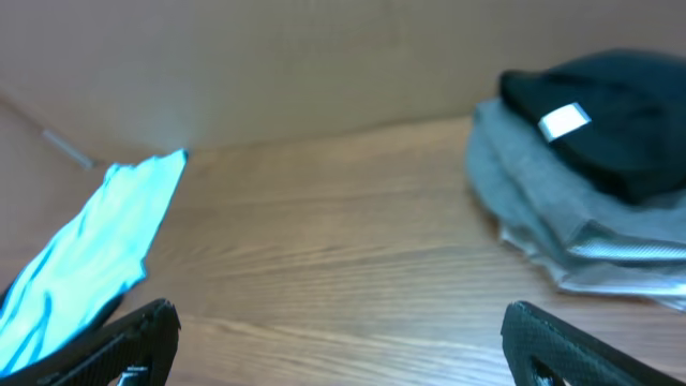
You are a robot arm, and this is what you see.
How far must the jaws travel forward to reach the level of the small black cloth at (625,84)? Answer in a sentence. Measured along the approach axis, the fingertips are short of the small black cloth by 30 cm.
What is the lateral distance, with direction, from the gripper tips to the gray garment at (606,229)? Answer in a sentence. The off-center distance of the gray garment at (606,229) from the gripper centerline is 23 cm right.
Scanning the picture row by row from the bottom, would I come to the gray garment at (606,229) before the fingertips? Nope.
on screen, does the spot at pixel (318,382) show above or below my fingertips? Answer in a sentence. The spot at pixel (318,382) appears below the fingertips in the picture.
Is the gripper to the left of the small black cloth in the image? Yep.
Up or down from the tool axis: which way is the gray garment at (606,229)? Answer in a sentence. In the gripper's frame, the vertical direction toward the gray garment at (606,229) is down.
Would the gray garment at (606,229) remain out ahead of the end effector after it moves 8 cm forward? Yep.
